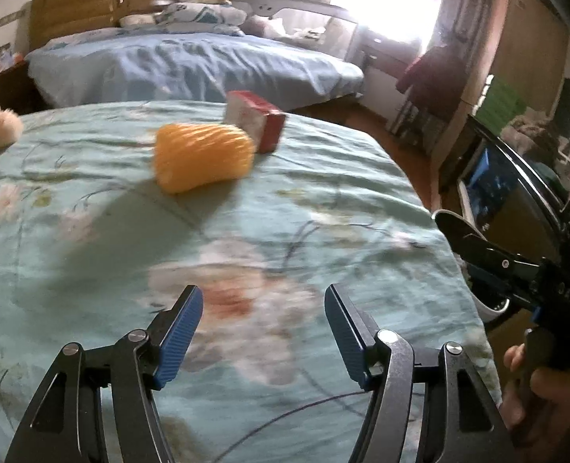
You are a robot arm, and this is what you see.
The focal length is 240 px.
Query: Give me the depth of point column 414, row 408.
Result: approx. 11.7cm
Query: Tell me how much more distant point column 149, row 164 is than point column 226, row 301.
Result: approx. 6.3cm
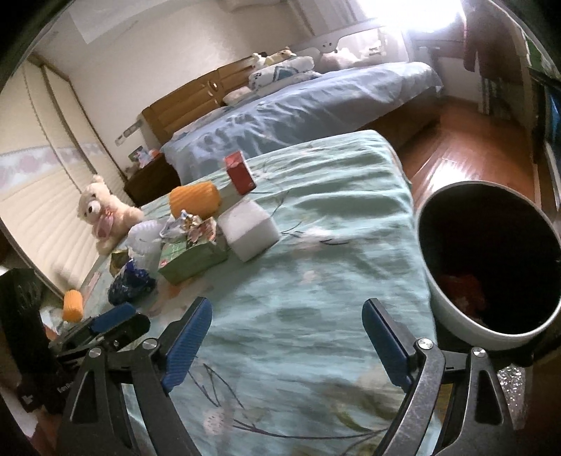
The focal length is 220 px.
Query: Give me the depth of point column 107, row 222.
Result: approx. 43.8cm
